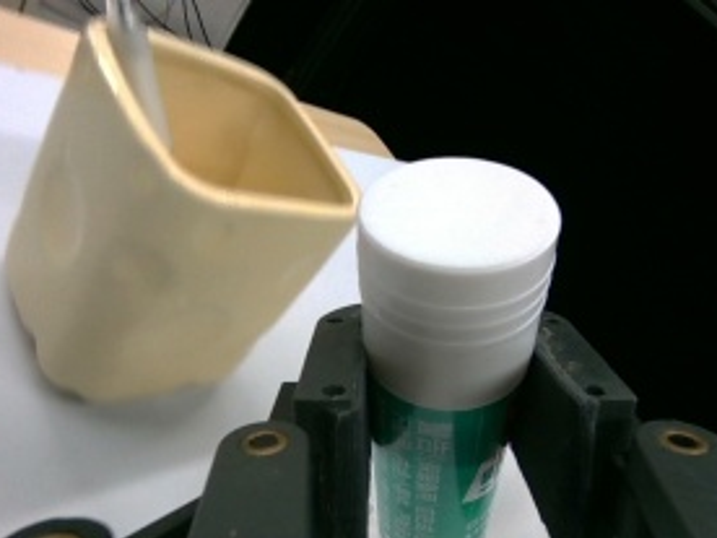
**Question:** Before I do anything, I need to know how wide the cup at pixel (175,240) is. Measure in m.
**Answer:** about 0.099 m

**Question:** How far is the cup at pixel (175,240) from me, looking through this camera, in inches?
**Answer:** about 6.2 in

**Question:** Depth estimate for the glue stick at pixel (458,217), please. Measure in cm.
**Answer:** about 7.7 cm

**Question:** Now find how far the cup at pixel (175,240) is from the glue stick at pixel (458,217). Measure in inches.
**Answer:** about 4.2 in

